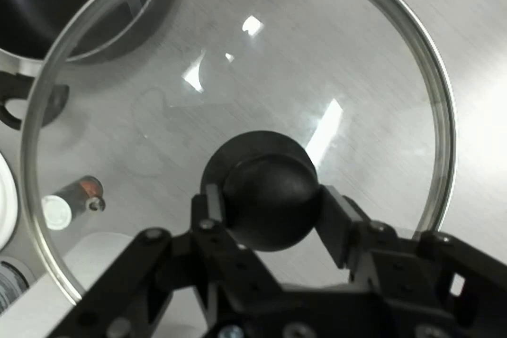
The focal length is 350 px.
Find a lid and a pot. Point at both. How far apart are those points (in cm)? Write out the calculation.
Lid: pixel (316, 69), depth ≈ 40.6 cm
Pot: pixel (19, 23), depth ≈ 42.4 cm
Offset in the image plane ≈ 36.1 cm
Depth offset = 42.4 - 40.6 = 1.8 cm
Total distance = sqrt(offset in the image plane^2 + depth offset^2) = sqrt(36.1^2 + 1.8^2) = 36.1 cm
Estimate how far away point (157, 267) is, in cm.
10.5
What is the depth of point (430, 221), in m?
0.210
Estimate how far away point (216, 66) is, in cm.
42.4
